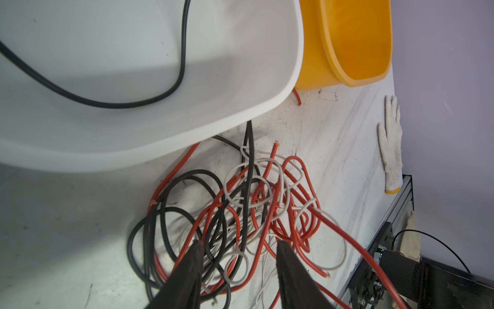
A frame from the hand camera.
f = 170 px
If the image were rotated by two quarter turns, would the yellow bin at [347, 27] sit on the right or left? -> left
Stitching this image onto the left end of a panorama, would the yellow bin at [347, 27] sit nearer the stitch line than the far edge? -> yes
